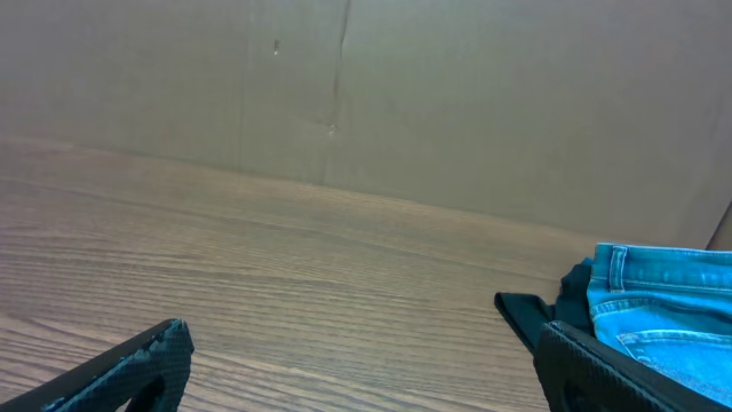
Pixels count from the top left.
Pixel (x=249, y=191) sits 58 cm from the camera.
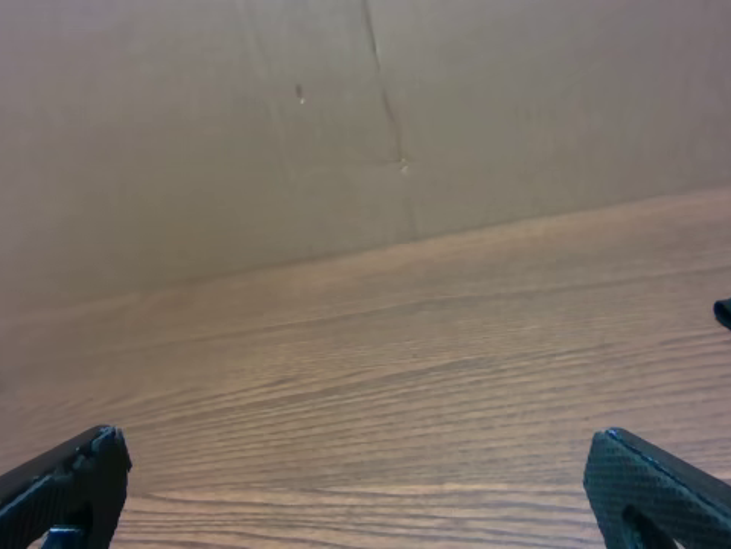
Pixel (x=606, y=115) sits 54 cm from the camera.
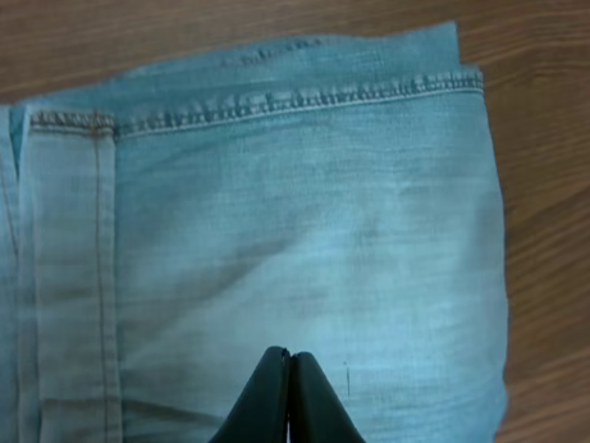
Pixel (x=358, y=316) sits 19 cm from the camera.
